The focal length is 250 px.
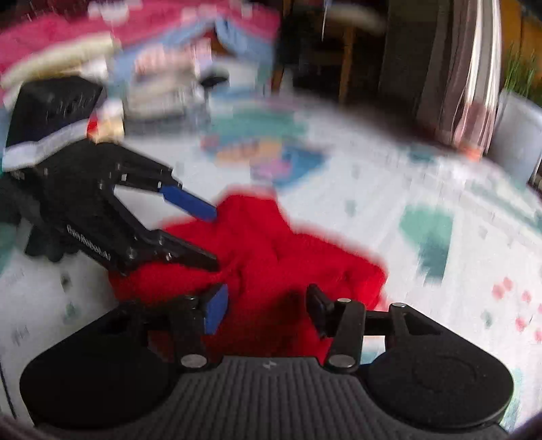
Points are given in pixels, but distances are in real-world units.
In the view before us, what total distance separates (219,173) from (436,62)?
0.86m

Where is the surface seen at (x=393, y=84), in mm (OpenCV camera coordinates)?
(694, -792, 1097)

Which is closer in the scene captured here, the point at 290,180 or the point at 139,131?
the point at 290,180

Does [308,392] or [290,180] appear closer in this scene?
[308,392]

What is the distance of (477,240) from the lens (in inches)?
13.03

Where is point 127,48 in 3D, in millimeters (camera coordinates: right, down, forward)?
(-439, -566, 548)

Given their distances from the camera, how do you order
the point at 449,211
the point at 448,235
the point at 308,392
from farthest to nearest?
the point at 449,211 > the point at 448,235 > the point at 308,392

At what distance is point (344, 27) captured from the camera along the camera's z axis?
767 millimetres

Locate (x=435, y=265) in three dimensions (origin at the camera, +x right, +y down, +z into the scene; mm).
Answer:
(224, 49, 281)

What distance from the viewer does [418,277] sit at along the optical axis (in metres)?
0.26

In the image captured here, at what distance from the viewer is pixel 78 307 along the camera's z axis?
19.5cm

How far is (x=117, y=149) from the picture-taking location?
0.18m

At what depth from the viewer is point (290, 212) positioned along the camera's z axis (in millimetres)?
344

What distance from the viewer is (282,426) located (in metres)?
0.04

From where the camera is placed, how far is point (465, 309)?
225 mm

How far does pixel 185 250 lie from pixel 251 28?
1.12 meters

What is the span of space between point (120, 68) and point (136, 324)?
0.85 m

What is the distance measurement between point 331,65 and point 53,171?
143.7 centimetres

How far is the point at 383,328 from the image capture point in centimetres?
8.1

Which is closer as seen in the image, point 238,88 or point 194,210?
point 194,210

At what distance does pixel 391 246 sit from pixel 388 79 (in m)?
1.27

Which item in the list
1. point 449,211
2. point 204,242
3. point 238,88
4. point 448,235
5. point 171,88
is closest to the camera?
point 204,242

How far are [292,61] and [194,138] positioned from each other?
31.27 inches
